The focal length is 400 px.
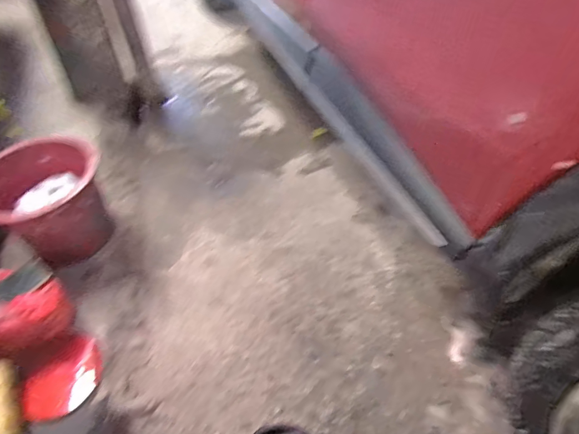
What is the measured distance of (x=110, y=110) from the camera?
148.9 cm

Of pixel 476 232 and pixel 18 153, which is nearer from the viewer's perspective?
pixel 476 232

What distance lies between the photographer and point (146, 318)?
37.53 inches

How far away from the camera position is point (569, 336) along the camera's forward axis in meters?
0.528

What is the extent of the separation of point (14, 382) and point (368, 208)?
0.965 metres

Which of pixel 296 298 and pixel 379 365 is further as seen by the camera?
pixel 296 298

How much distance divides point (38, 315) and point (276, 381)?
50.4 cm

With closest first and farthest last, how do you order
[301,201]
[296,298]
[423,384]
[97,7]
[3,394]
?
[3,394]
[423,384]
[296,298]
[301,201]
[97,7]

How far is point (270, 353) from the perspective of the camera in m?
0.913

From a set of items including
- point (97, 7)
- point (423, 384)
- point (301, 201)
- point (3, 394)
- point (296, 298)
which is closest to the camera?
point (3, 394)

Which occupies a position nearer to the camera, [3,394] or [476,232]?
[476,232]

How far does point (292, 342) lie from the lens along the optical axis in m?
0.933

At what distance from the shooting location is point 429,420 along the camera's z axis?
0.826 m

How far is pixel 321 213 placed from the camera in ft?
4.058

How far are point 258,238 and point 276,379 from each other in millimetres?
414

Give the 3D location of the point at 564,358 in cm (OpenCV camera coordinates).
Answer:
(36.1, 18.6, 54.3)

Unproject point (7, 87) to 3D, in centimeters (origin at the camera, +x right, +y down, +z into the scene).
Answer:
(-97.9, -44.8, 137.5)

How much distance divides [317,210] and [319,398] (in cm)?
56.6

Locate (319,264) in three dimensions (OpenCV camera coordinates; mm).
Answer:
(81, 128, 1097)

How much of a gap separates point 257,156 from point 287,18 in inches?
19.15

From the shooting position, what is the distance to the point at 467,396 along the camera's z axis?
2.880 feet

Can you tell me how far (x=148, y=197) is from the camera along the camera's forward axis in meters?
1.285

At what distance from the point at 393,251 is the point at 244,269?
0.412 meters
